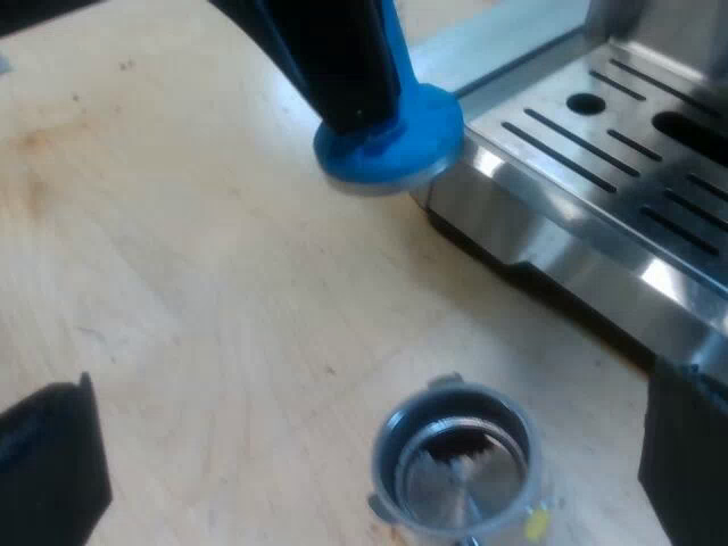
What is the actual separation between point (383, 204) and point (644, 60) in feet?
0.503

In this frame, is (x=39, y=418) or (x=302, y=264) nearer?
(x=39, y=418)

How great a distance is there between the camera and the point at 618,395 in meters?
0.297

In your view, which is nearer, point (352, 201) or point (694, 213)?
point (694, 213)

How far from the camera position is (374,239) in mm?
366

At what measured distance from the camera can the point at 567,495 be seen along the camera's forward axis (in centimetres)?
26.9

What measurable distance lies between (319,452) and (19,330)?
0.164m

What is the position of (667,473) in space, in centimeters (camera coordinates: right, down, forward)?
(4.1, 2.7, 9.9)

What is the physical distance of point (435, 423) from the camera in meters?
0.265

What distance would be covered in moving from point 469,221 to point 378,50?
0.490 feet

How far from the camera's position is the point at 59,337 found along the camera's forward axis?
13.18 inches

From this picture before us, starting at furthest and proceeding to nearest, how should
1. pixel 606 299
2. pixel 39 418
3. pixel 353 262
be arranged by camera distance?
pixel 353 262 > pixel 606 299 > pixel 39 418

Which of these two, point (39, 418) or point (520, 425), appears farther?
point (520, 425)

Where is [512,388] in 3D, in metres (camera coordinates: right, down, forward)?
(0.060, 0.045, 0.302)

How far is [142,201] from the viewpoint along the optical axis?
0.396 metres

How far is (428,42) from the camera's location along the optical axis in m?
0.397

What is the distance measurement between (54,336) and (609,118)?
28.4cm

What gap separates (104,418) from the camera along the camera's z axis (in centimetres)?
30.4

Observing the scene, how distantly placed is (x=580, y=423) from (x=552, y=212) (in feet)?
0.294

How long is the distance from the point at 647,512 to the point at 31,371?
0.889ft

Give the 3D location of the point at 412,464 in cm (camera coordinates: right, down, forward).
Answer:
(1.4, 6.7, 26.0)

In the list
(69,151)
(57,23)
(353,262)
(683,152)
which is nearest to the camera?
(683,152)

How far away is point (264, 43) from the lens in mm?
194
